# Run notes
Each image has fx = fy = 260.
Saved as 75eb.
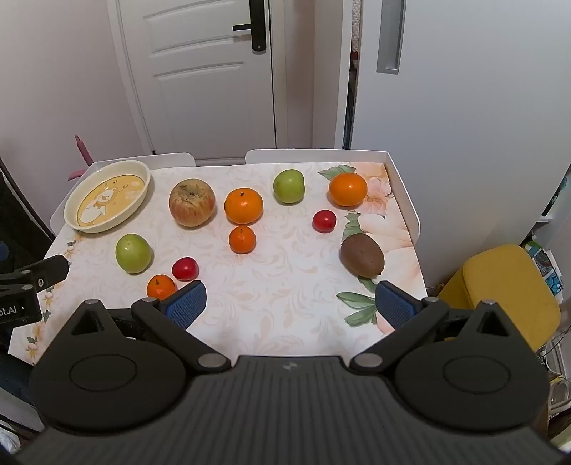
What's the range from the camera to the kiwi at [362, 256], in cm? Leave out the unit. 32.3
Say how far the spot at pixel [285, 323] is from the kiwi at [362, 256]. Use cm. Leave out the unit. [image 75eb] 12.5
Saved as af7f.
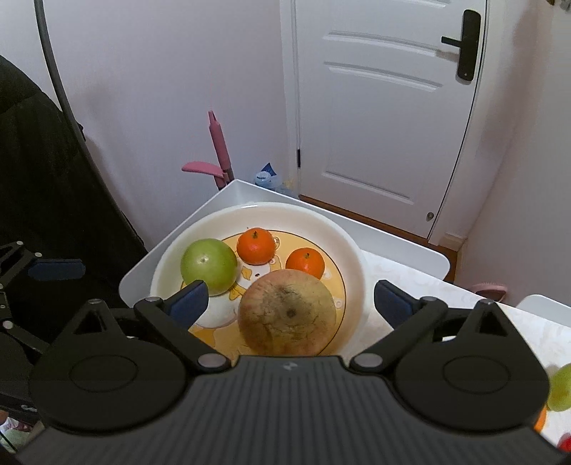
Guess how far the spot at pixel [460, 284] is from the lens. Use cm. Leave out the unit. 98.0
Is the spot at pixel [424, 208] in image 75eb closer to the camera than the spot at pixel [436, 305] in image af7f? nope
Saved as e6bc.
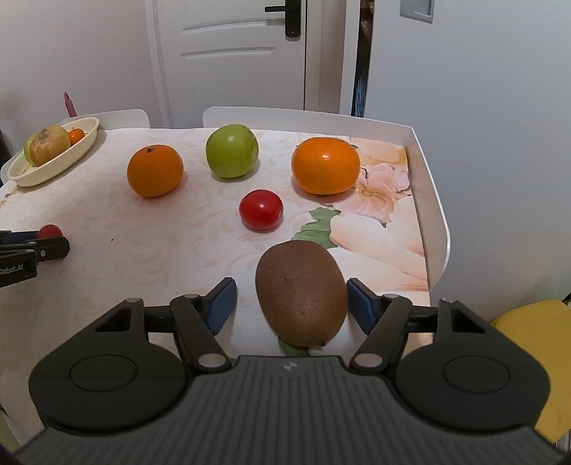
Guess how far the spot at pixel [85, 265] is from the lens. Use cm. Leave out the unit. 17.6
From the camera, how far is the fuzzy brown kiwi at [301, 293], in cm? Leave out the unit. 11.4
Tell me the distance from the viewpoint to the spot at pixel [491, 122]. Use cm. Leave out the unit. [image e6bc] 30.5
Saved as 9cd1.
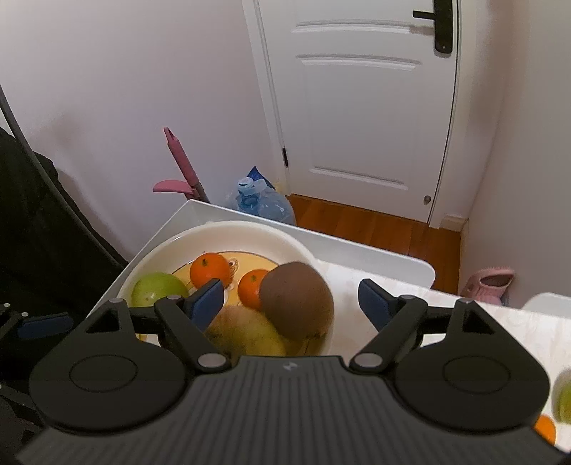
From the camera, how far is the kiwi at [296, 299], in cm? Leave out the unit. 17.2
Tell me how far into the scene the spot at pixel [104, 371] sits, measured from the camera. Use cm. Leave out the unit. 4.3
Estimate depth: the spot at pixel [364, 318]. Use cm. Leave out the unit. 21.2
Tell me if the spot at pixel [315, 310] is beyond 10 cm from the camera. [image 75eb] yep
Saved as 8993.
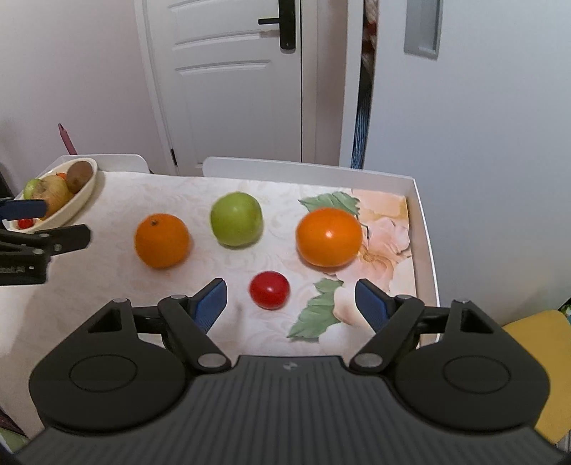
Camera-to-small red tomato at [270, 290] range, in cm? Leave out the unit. 20.9
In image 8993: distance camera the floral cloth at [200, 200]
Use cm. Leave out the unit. 33.1
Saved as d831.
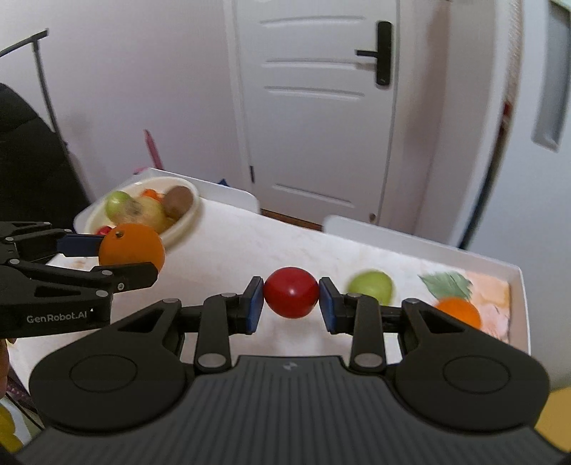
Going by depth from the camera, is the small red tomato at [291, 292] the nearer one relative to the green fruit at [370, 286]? yep
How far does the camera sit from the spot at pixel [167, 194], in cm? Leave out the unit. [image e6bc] 24.7
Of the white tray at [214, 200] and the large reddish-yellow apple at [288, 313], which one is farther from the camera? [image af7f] white tray
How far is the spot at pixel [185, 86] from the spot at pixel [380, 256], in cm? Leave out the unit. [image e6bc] 139.9
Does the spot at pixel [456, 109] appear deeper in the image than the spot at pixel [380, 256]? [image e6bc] yep
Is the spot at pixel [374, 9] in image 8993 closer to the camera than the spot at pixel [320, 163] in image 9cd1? yep
